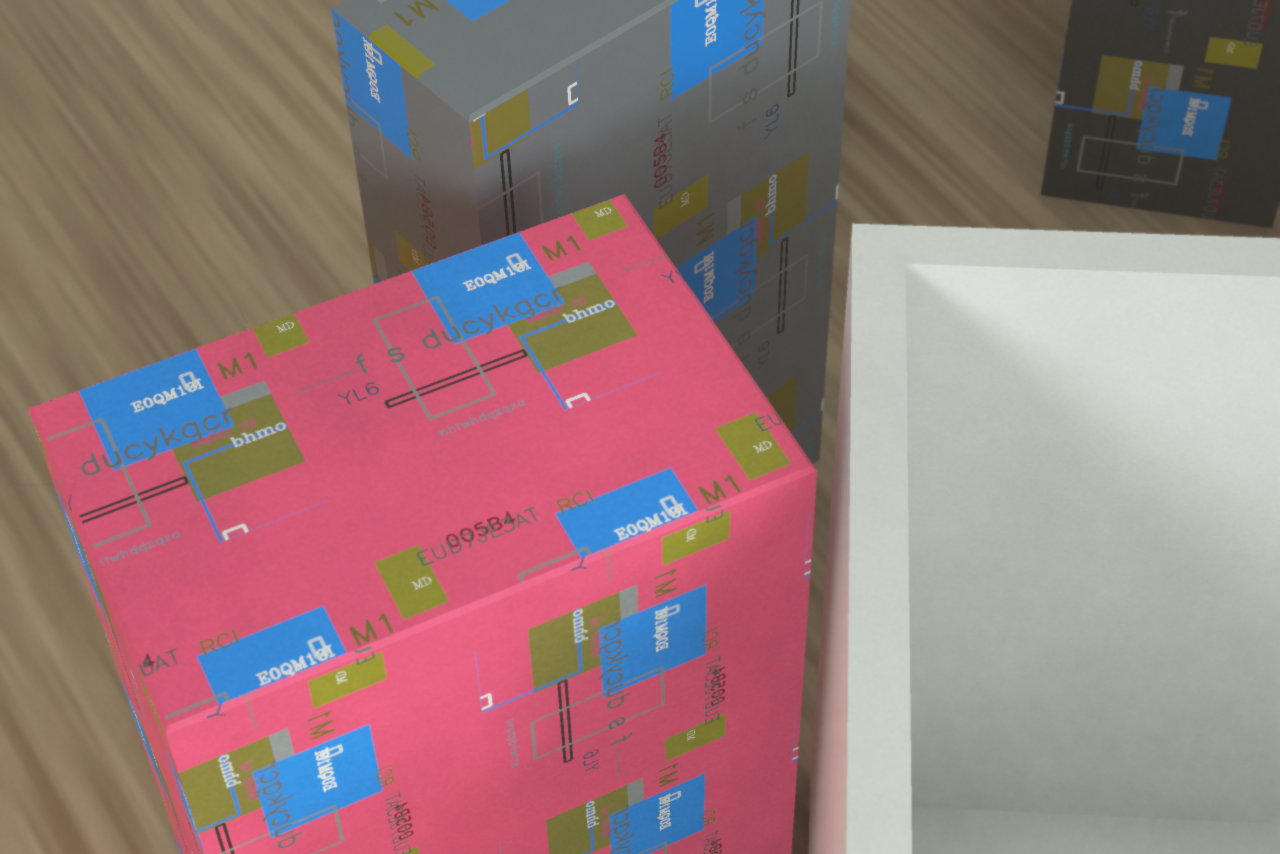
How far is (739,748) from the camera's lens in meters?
0.402

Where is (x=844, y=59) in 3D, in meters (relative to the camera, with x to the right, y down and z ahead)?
(0.041, -0.073, 0.459)

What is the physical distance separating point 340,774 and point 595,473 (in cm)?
6.0

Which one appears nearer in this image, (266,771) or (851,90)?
(266,771)

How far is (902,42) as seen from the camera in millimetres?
654

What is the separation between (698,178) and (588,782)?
0.414 feet

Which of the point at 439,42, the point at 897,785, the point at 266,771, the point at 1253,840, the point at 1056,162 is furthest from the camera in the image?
the point at 1056,162

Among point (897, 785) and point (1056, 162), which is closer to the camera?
point (897, 785)

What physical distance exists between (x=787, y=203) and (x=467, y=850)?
160 millimetres

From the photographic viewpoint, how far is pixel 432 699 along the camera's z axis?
1.138 feet

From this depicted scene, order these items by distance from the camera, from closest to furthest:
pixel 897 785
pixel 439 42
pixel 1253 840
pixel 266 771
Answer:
pixel 897 785, pixel 266 771, pixel 439 42, pixel 1253 840

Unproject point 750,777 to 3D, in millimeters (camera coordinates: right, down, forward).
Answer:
(20, 62, 411)

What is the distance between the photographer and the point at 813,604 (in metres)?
0.532

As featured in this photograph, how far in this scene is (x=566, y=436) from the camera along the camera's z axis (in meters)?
0.354

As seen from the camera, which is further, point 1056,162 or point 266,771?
point 1056,162

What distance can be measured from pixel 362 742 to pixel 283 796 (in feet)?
0.047

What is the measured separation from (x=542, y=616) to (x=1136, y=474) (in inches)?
4.66

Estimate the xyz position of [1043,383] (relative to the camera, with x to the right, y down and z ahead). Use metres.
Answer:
(0.067, -0.007, 0.386)

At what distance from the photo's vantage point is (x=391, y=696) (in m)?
0.341

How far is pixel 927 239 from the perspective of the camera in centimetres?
37.0

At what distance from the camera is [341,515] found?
13.60 inches

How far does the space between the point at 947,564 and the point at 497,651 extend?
0.370 ft

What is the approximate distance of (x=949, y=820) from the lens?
49.2 centimetres
